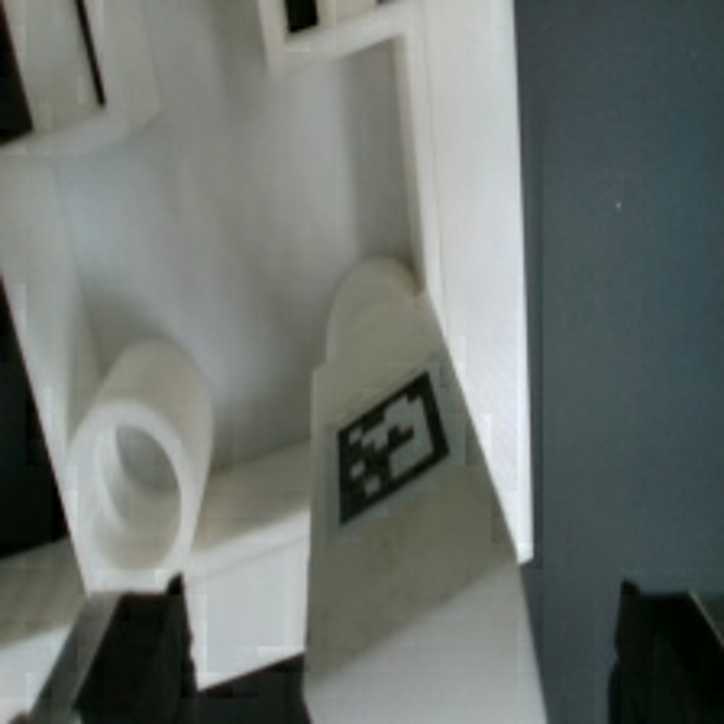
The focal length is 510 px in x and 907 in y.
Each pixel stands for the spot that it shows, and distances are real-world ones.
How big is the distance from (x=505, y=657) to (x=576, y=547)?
127 mm

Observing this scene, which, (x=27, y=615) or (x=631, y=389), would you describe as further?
(x=631, y=389)

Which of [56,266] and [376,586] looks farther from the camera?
[56,266]

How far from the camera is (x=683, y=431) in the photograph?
0.18 m

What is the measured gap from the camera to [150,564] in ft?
0.46

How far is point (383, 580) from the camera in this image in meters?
0.08

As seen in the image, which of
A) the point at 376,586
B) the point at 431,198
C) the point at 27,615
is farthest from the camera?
the point at 27,615

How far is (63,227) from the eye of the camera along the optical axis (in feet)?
0.47

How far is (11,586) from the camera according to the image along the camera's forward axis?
0.509ft

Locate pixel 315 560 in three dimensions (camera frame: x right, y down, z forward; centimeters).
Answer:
(-0.9, 2.0, 8.7)

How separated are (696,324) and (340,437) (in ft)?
0.45

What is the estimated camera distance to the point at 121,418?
0.440ft

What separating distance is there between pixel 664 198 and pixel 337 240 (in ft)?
0.34

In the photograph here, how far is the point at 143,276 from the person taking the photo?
0.15 m

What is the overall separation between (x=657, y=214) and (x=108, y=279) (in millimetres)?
169

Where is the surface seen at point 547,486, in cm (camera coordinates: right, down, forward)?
(6.4, 2.6, 18.0)

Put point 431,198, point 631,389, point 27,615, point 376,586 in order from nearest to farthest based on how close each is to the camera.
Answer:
point 376,586 < point 431,198 < point 27,615 < point 631,389

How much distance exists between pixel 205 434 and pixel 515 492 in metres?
0.09

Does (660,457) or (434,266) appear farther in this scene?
(660,457)

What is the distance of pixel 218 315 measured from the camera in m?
0.15

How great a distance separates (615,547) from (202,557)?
0.14 metres

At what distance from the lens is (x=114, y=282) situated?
14.9cm

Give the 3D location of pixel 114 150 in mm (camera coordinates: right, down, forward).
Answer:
(-70, -32, 142)
